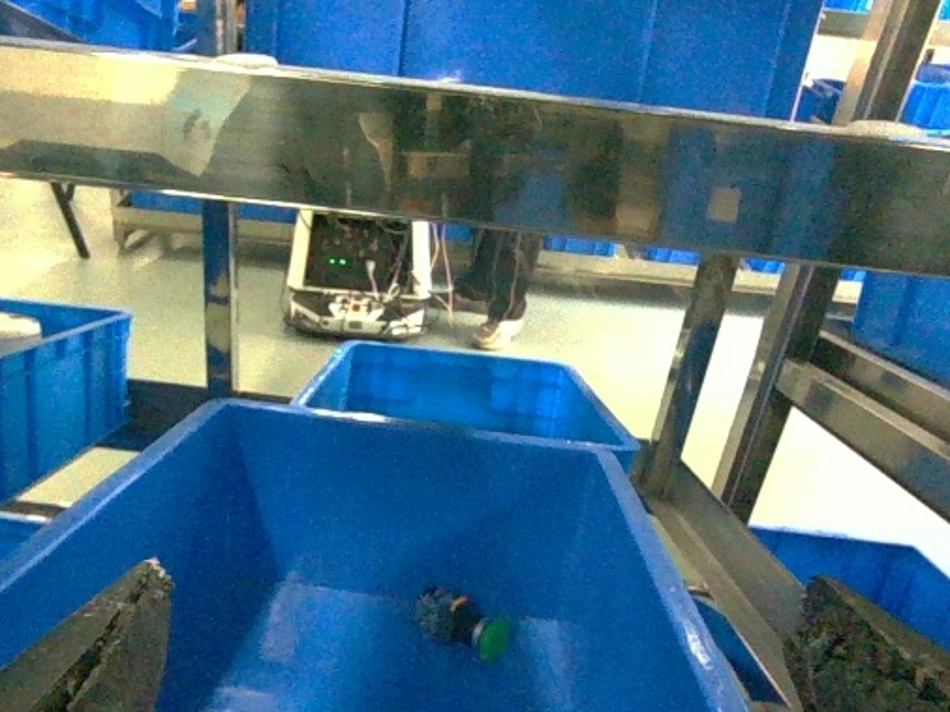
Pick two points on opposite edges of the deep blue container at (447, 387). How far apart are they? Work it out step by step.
Physical span ≈ 35.8 cm
Edge pixels: (325, 364), (616, 421)
Span in the image = √((616 − 325)² + (421 − 364)²) = 297 px
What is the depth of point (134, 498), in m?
0.480
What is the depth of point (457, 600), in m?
0.631
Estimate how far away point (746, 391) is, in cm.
102.2
